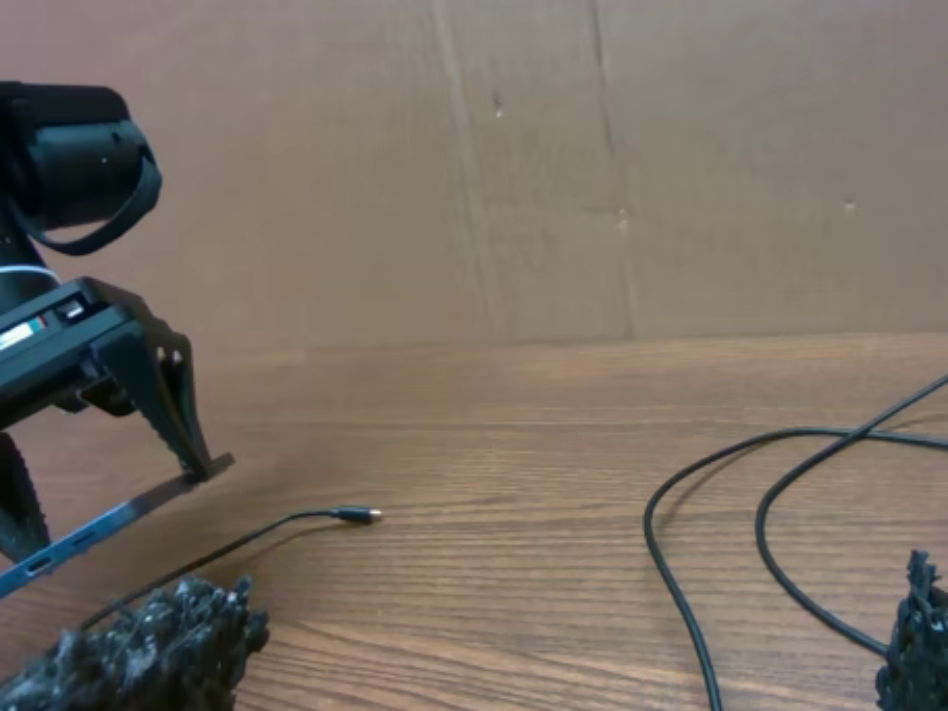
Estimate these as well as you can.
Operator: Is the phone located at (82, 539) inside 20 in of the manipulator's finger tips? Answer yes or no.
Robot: Yes
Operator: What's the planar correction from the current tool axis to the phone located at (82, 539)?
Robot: Left: 7.8 in and down: 4.0 in
